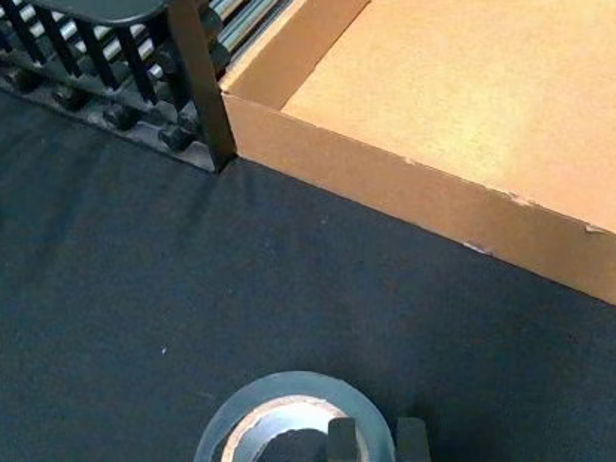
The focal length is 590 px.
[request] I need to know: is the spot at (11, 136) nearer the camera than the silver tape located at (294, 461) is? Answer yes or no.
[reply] No.
